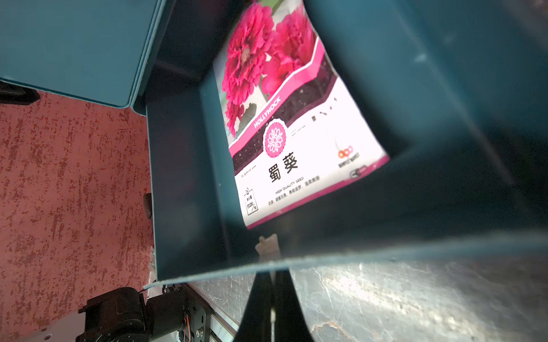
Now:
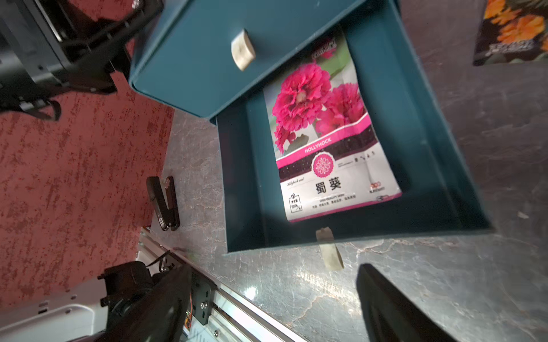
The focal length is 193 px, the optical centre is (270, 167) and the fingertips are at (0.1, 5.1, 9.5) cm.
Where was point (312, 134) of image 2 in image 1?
[260, 99]
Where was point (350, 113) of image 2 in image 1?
[302, 52]
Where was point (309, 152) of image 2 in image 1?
[259, 125]
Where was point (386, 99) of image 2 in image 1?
[347, 8]
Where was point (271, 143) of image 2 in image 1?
[224, 127]
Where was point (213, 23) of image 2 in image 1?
out of view
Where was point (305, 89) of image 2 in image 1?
[248, 43]
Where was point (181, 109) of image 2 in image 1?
[95, 101]
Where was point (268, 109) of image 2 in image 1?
[218, 85]
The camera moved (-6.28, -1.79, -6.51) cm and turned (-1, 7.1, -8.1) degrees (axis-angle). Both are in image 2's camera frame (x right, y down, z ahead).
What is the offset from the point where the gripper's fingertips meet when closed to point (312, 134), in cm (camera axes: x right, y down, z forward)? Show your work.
Match in image 1: (260, 99)
Lens distortion: small
With the camera's turn undone = (260, 99) rotated by (1, -7.1, 8.1) degrees = (246, 92)
Shift in x = 246 - 312 = -66 px
Pixels from centre = 246 - 270 = -24 px
Depth = (focal length · move right - pixels from centre · move ahead) / shift = (193 · (-6.28) - (-24) · (-6.51)) / (-66) = (-1212.04 - 156.24) / (-66) = -1368.28 / (-66) = 20.7 cm
Right of the camera ≈ 4.6 cm
Down from the camera ≈ -3.4 cm
From the fingertips = (right, down, depth) - fingertips = (4.6, -3.4, 20.7) - (0.1, 5.1, 9.5) = (4.5, -8.5, 11.2) cm
If I closed now, would that point be between the fingertips? no
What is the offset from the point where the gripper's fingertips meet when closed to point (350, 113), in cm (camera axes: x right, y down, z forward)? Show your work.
Match in image 1: (302, 52)
Lens distortion: small
With the camera's turn undone = (302, 52) rotated by (1, -7.1, 8.1) degrees = (294, 53)
Shift in y = 53 - 113 = -60 px
Pixels from centre = 53 - 167 = -114 px
Depth = (focal length · move down - pixels from centre · move ahead) / shift = (193 · (-1.79) - (-114) · (-6.51)) / (-60) = (-345.47 - 742.14) / (-60) = -1087.61 / (-60) = 18.1 cm
Right of the camera ≈ 7.6 cm
Down from the camera ≈ -4.8 cm
From the fingertips = (right, down, depth) - fingertips = (7.6, -4.8, 18.1) - (0.1, 5.1, 9.5) = (7.5, -9.9, 8.6) cm
If I closed now, would that point be between the fingertips? no
